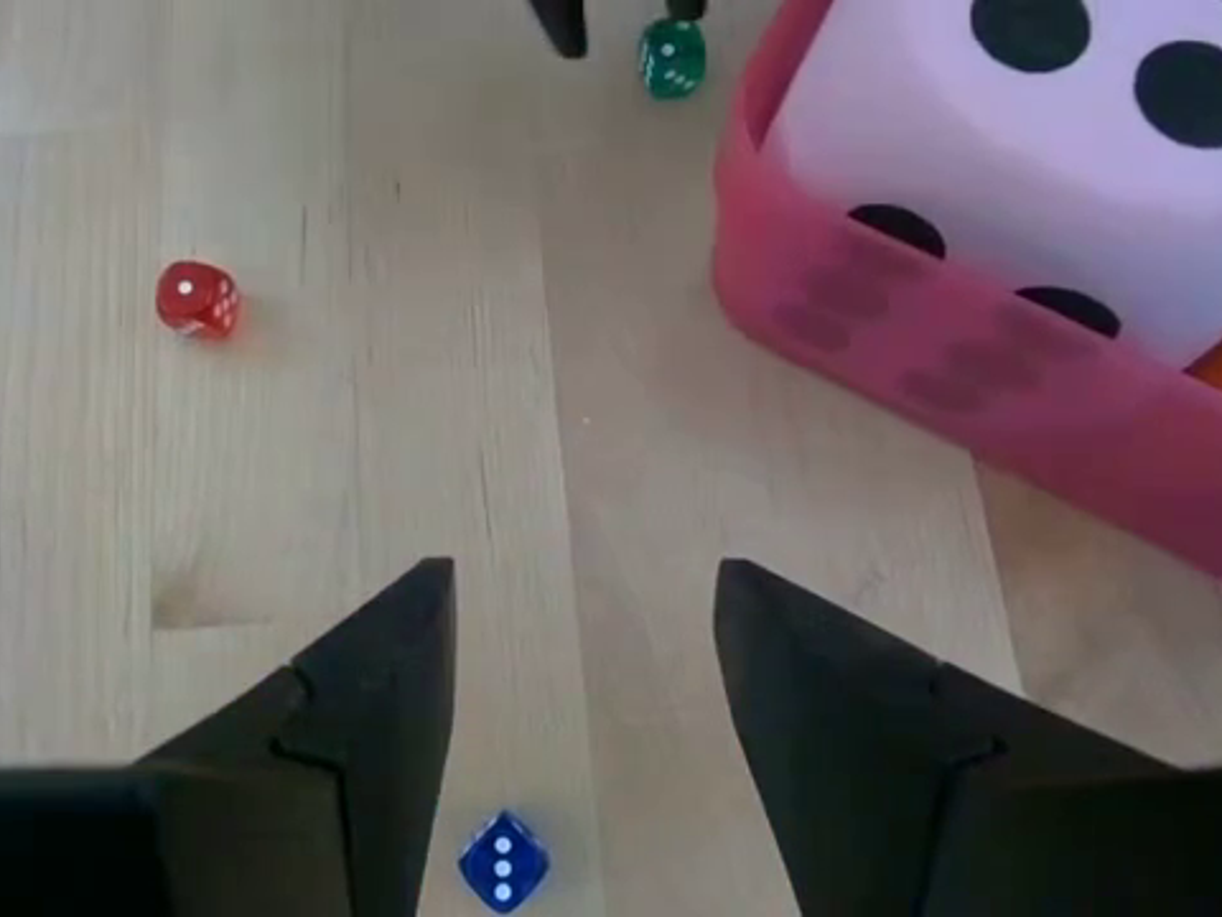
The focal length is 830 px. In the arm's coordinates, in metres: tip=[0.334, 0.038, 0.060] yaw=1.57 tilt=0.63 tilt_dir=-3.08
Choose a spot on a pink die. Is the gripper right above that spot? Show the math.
Pink die: at (1085, 141)
Going straight down, the gripper lands at: (583, 635)
Gap right in the picture ≈ 0.074 m
Gap up in the picture ≈ 0.068 m
Picture right, in the arm's axes = (cos(yaw), sin(yaw)) = (cos(1.57), sin(1.57)) = (0.001, 1.000)
Picture up, in the arm's axes = (-sin(yaw), cos(yaw)) = (-1.000, 0.001)
Move = gap right * picture right + gap up * picture up = 0.074 * (0.001, 1.000) + 0.068 * (-1.000, 0.001) = (-0.068, 0.074) m
New position = tip + move = (0.334, 0.038) + (-0.068, 0.074) = (0.266, 0.112) m
Length of the move = sqrt((-0.068)^2 + 0.074^2) = 0.100 m
Lined up (within 0.02 m)? 0.100 >= 0.02, so no
